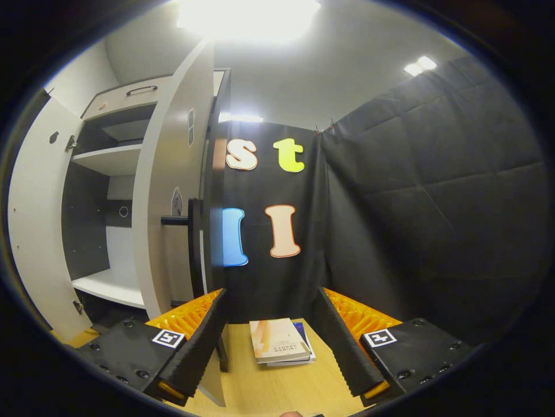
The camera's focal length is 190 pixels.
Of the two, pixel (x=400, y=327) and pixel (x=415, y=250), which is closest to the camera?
pixel (x=400, y=327)

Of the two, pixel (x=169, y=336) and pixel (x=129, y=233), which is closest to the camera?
pixel (x=169, y=336)

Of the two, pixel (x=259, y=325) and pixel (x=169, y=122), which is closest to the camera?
pixel (x=169, y=122)

